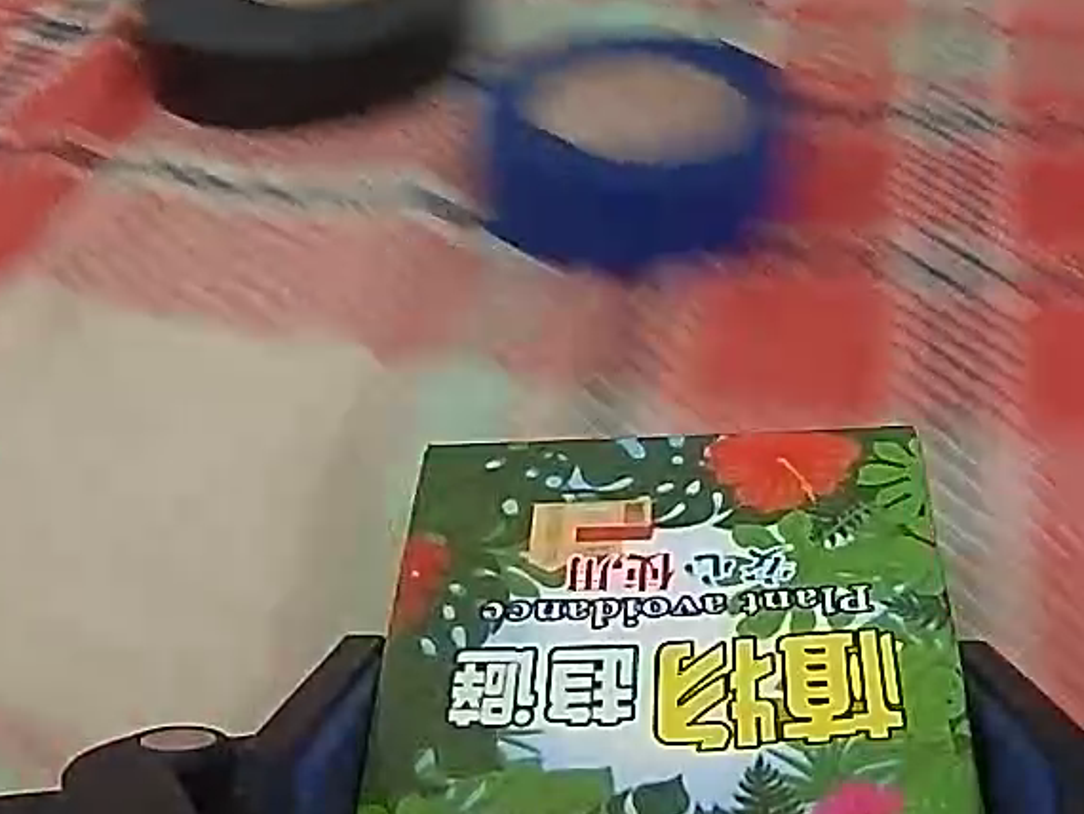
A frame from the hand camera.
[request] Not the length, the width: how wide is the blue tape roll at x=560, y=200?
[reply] Maybe 4.9 cm.
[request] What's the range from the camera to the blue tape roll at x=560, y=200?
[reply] Depth: 23.0 cm.
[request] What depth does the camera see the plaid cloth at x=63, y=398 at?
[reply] It's roughly 20.0 cm from the lens.
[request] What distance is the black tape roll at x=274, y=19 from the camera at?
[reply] The black tape roll at x=274, y=19 sits about 26.9 cm away.
